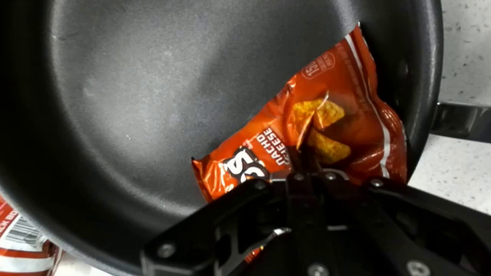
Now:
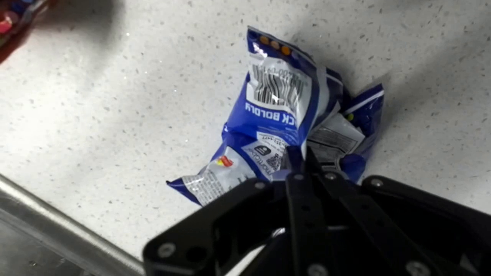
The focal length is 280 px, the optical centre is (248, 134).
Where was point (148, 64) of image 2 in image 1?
out of view
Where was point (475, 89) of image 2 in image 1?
out of view
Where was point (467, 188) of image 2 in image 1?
out of view
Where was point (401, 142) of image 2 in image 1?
out of view
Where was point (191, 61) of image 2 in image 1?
out of view
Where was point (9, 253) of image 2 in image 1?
out of view
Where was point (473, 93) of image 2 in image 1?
out of view
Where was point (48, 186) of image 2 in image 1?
out of view
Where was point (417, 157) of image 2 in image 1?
out of view
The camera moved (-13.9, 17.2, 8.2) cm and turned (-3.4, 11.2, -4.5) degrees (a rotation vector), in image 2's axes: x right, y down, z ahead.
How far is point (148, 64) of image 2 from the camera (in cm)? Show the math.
Same point in image 1: out of view, so can't triangulate
Depth ≈ 19.0 cm
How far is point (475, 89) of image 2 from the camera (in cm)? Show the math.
Same point in image 1: out of view, so can't triangulate
Depth ≈ 19.6 cm
